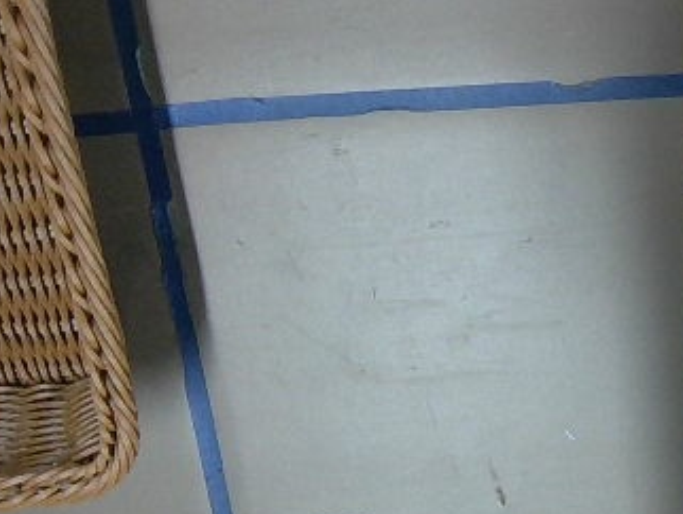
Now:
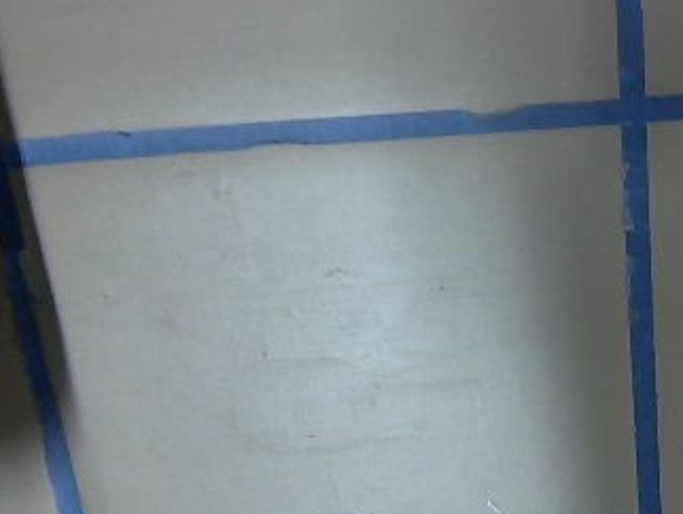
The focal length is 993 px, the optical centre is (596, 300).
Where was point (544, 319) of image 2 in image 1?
[619, 269]
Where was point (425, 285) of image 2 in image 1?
[515, 237]
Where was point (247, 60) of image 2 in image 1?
[365, 36]
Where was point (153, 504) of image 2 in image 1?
[275, 424]
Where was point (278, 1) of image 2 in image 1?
out of view
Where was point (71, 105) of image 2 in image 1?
[213, 74]
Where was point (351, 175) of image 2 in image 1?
[453, 138]
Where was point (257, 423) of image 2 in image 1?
[366, 356]
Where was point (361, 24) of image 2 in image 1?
[465, 5]
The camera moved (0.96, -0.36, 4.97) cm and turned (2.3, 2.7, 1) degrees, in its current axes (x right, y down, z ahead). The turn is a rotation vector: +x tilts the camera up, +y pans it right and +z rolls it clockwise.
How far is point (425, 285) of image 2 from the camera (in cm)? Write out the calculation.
In image 1: (515, 237)
Lens distortion: small
With the camera's turn undone = (515, 237) rotated by (-2.3, -2.7, -1) degrees = (467, 279)
Shift in x = 467 - 425 = 42 px
Pixels from centre = 467 - 596 = -129 px
Depth = (focal length × move right - pixels from centre × move ahead) / shift = (993 × 0.96 - (-129) × 4.97) / 42 = (953.28 - (-641.13)) / 42 = 1594.41 / 42 = 38.0 cm
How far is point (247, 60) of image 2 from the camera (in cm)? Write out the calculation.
In image 1: (365, 36)
Lens distortion: small
With the camera's turn undone = (365, 36) rotated by (-2.3, -2.7, -1) degrees = (313, 80)
Shift in x = 313 - 247 = 66 px
Pixels from centre = 313 - 596 = -283 px
Depth = (focal length × move right - pixels from centre × move ahead) / shift = (993 × 0.96 - (-283) × 4.97) / 66 = (953.28 - (-1406.51)) / 66 = 2359.79 / 66 = 35.8 cm
